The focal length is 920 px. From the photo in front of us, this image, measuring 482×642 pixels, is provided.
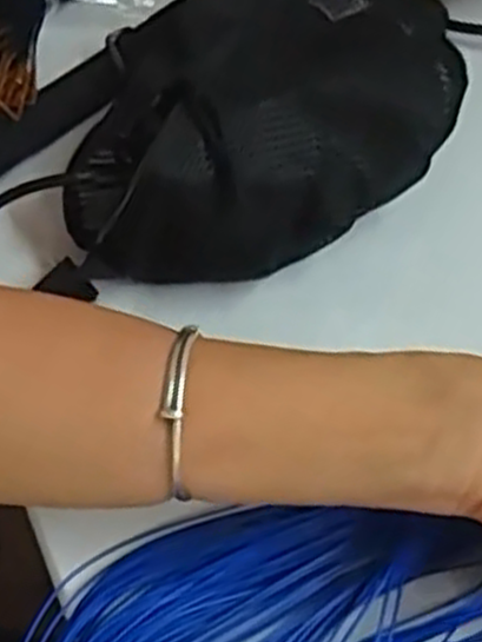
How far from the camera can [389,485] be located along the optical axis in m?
0.314

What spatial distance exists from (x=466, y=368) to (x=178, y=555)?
0.136 m

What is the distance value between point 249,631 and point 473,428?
0.395ft

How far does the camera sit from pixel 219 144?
41.1cm

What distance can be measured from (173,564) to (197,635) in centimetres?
3.0

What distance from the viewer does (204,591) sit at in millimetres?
360

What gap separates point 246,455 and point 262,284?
0.171 meters

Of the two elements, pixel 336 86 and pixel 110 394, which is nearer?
pixel 110 394

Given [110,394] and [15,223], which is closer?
[110,394]

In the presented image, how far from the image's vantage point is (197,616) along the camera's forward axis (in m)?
0.354

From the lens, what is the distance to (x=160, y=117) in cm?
42.4

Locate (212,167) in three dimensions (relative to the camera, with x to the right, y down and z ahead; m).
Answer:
(-0.013, -0.065, 0.410)

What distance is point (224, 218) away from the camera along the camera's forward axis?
1.342ft

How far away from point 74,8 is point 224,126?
197 millimetres

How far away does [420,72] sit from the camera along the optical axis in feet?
1.613

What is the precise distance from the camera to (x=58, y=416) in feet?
1.020

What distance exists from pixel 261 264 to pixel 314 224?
3.3cm

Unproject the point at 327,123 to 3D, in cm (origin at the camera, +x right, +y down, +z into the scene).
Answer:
(3.7, -8.7, 43.2)

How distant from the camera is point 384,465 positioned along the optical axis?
0.312 meters

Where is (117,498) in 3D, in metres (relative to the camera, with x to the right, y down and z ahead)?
(-0.045, 0.064, 0.328)
